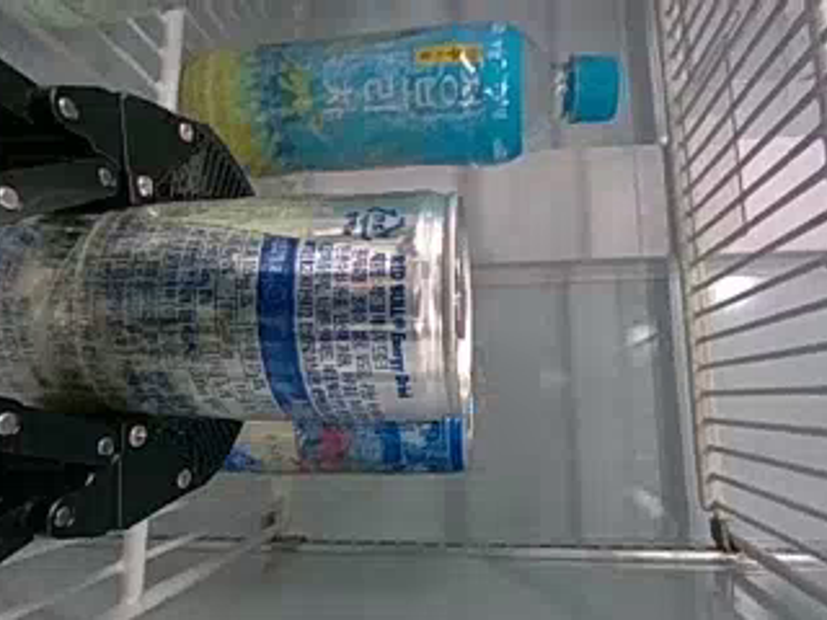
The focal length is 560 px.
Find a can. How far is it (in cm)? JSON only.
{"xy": [249, 308], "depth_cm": 11.2}
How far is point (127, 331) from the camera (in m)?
0.118
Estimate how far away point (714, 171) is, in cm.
35.8
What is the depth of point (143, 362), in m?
0.119
